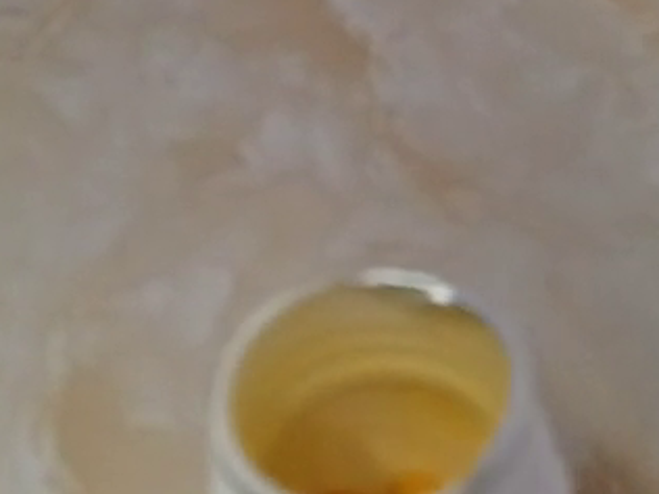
Is pixel 376,121 further away from the camera than pixel 192,382? Return a boolean.

true

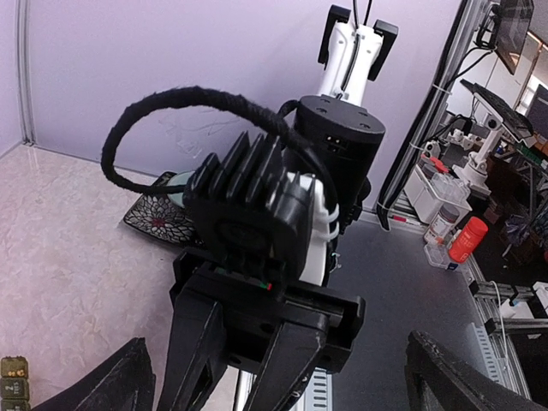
Is pixel 384,188 further away from the camera than pixel 134,83? Return a boolean.

true

